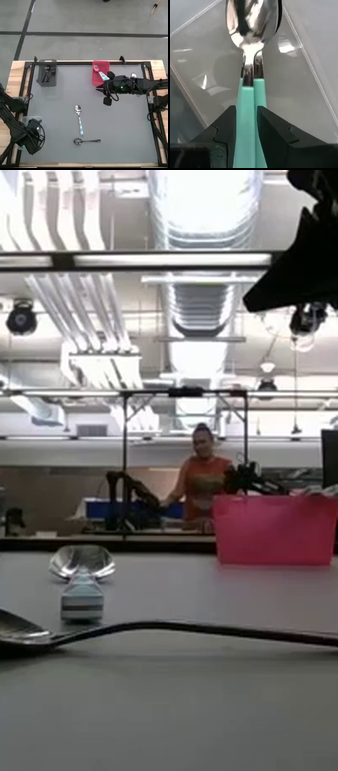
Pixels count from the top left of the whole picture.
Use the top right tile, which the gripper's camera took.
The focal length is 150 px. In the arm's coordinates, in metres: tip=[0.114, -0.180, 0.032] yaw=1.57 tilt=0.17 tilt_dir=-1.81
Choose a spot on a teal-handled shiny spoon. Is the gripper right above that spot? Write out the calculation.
Teal-handled shiny spoon: at (249, 55)
Spot straight below the gripper: (246, 111)
Error right in the picture ≈ 0.000 m
Error up in the picture ≈ 0.039 m
Picture right, in the arm's axes = (cos(yaw), sin(yaw)) = (cos(1.57), sin(1.57)) = (0.001, 1.000)
Picture up, in the arm's axes = (-sin(yaw), cos(yaw)) = (-1.000, 0.001)
Move = error right × picture right + error up × picture up = 0.000 × (0.001, 1.000) + 0.039 × (-1.000, 0.001) = (-0.039, 0.000) m
New position = tip + move = (0.114, -0.180) + (-0.039, 0.000) = (0.075, -0.180) m
Distance to move = √((-0.039)² + 0.000²) = 0.039 m
Lined up (within 0.02 m)? 0.039 ≥ 0.02, so no
